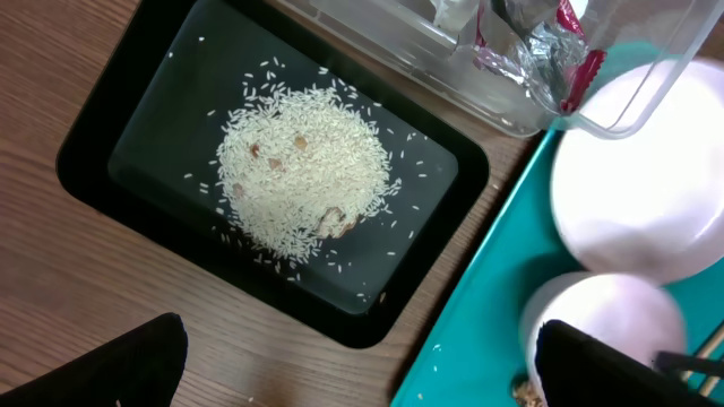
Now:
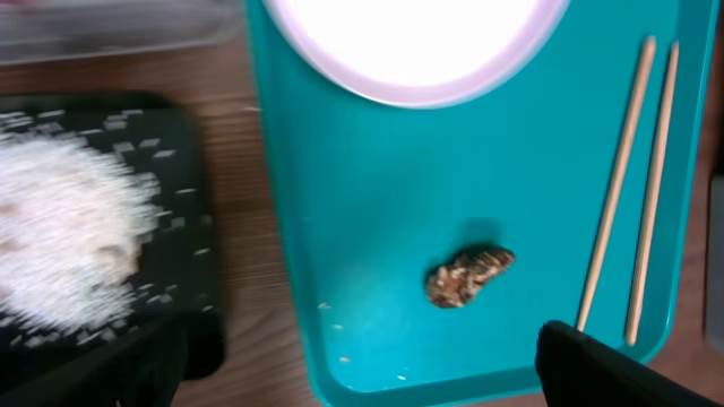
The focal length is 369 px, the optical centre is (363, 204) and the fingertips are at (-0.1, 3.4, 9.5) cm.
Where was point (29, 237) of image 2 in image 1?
[292, 168]
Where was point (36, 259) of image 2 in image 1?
[285, 185]
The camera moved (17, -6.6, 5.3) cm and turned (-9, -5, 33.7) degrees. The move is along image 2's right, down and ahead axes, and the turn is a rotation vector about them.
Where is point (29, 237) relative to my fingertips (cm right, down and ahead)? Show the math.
In image 1: (292, 168)
Lens distortion: small
With the camera's turn undone = (292, 168) rotated by (9, 5, -33.7) degrees = (298, 149)
Parallax in x = 298 - 29 = 269 px
Pixels from centre = 298 - 363 = -65 px
Depth = (focal length · move right - pixels from centre · move ahead) / parallax = (369 · 17 - (-65) · 5.3) / 269 = (6273 - (-344.5)) / 269 = 6617.5 / 269 = 24.6 cm
Right of the camera ≈ -22.6 cm
Down from the camera ≈ 2.3 cm
From the fingertips = (right, down, depth) - fingertips = (-22.6, 2.3, 24.6) - (-0.1, 3.4, 9.5) = (-22.5, -1.1, 15.1) cm
If I closed now, would that point be between the fingertips? no
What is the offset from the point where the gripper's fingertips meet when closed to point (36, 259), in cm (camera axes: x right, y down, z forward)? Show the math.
In image 1: (285, 185)
Lens distortion: small
With the camera's turn undone = (285, 185) rotated by (9, 5, -33.7) degrees = (302, 168)
Parallax in x = 302 - 36 = 266 px
Pixels from centre = 302 - 363 = -61 px
Depth = (focal length · move right - pixels from centre · move ahead) / parallax = (369 · 17 - (-61) · 5.3) / 266 = (6273 - (-323.3)) / 266 = 6596.3 / 266 = 24.8 cm
Right of the camera ≈ -22.3 cm
Down from the camera ≈ 3.8 cm
From the fingertips = (right, down, depth) - fingertips = (-22.3, 3.8, 24.8) - (-0.1, 3.4, 9.5) = (-22.2, 0.4, 15.3) cm
If I closed now, would that point be between the fingertips? no
